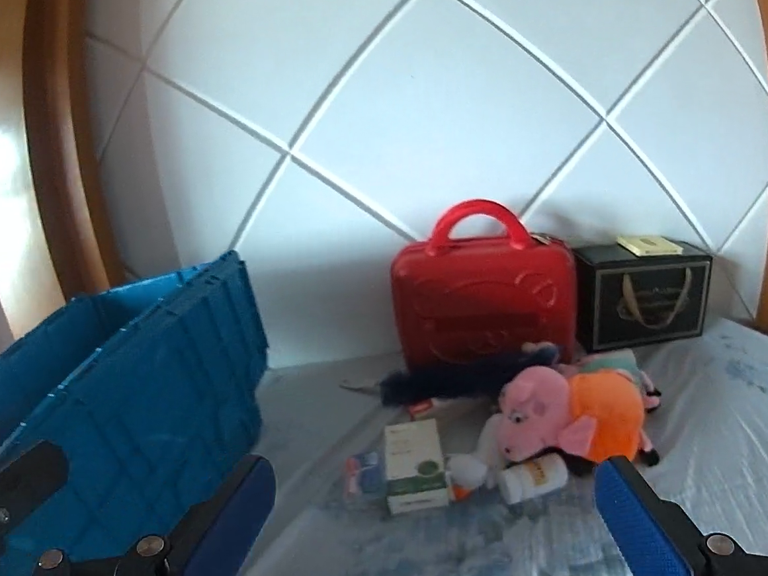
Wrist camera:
the move from the white box near [416, 479] to the red bag near [468, 299] in camera left/right, up/down, forward/back? In cm, please. -> Right: 7.2 cm, up: 23.0 cm, forward: 13.5 cm
Does the white box near [416, 479] have a width larger than 3 cm? Write 1 for yes and 0 for no. -> 1
